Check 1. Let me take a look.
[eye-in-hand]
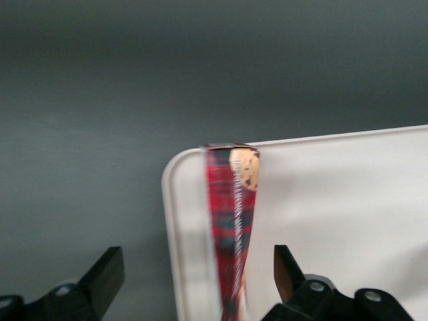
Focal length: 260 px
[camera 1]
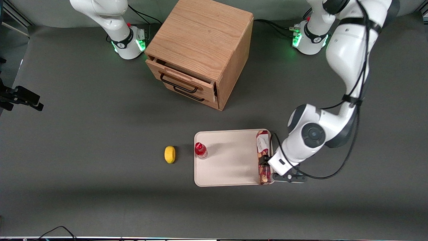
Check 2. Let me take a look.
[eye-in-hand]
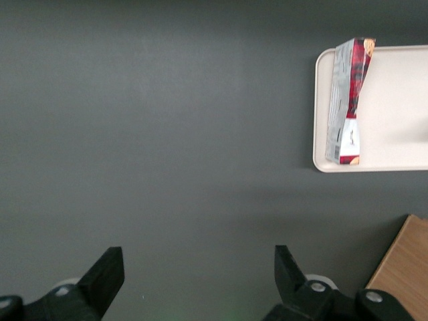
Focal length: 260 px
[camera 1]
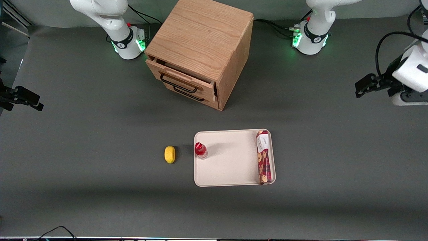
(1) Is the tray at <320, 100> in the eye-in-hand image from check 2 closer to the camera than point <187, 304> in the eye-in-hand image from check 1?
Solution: no
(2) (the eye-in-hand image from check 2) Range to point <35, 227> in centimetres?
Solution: 64.0
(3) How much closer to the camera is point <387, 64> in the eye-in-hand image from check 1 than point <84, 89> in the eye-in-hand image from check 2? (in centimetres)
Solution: 28.8
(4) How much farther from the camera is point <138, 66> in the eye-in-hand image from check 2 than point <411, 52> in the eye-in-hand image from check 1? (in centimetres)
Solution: 27.3
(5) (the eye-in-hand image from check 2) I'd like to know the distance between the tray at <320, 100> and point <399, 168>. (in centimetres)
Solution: 24.3
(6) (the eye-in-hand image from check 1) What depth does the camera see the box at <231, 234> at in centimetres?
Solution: 17.7
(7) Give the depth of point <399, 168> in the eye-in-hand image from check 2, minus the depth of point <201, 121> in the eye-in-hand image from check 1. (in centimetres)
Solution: 32.3
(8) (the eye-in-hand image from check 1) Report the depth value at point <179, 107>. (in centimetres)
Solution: 26.5
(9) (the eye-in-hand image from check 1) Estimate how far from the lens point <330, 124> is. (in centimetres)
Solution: 28.4
